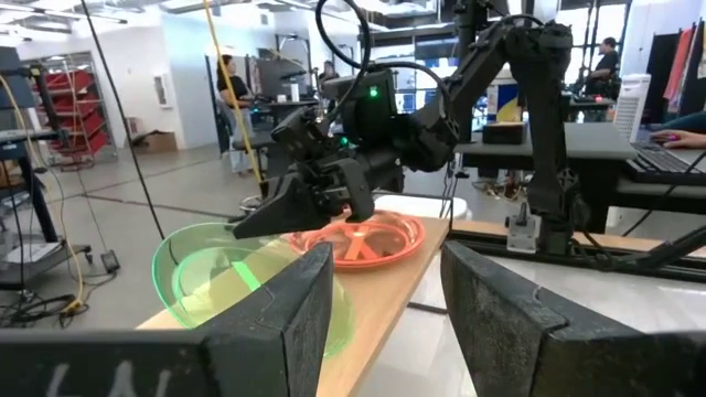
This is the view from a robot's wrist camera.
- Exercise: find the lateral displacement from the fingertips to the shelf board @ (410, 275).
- Estimate: 4.5 cm right.
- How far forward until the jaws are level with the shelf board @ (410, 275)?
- 21.8 cm ahead.
